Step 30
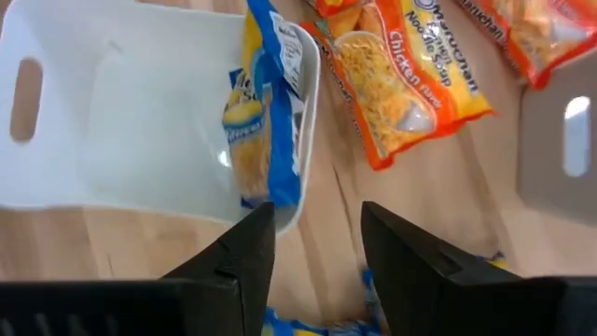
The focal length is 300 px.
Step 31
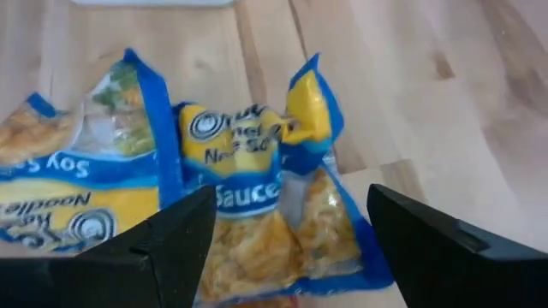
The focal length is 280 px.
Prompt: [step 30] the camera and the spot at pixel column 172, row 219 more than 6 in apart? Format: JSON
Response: {"result": true}

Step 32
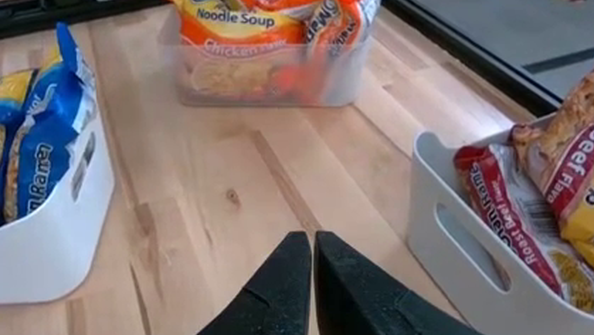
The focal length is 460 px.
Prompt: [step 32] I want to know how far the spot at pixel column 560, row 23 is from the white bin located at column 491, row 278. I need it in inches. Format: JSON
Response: {"result_in": 98.8}

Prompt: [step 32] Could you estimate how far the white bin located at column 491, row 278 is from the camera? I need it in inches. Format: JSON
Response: {"result_in": 9.9}

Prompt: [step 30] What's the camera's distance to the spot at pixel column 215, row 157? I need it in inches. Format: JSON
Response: {"result_in": 10.3}

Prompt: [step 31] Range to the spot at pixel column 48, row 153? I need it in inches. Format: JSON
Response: {"result_in": 6.1}

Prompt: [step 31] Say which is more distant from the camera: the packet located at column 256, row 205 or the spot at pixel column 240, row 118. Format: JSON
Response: {"result": "spot at pixel column 240, row 118"}

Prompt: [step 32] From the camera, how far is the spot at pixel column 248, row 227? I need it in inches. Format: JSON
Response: {"result_in": 13.0}

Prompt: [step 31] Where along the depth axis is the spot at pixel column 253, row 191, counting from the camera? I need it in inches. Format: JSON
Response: {"result_in": 4.6}

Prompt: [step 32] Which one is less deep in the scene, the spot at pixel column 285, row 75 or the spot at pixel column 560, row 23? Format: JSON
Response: {"result": "spot at pixel column 285, row 75"}

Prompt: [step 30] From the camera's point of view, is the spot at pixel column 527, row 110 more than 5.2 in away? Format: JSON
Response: {"result": true}

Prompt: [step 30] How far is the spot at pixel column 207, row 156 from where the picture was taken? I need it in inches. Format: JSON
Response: {"result_in": 10.3}

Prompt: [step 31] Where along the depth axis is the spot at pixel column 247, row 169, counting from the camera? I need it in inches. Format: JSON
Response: {"result_in": 4.8}

